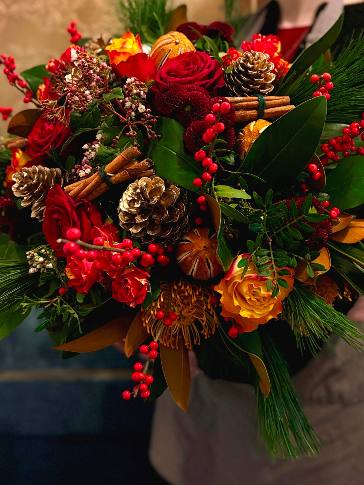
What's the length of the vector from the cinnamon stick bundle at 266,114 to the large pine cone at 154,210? Approx. 14.5 cm.
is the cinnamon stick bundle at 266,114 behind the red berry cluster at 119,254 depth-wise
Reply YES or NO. YES.
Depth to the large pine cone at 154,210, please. Approx. 40.4 cm.
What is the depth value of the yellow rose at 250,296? Approx. 39.3 cm.
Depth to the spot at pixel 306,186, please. Approx. 44.3 cm.
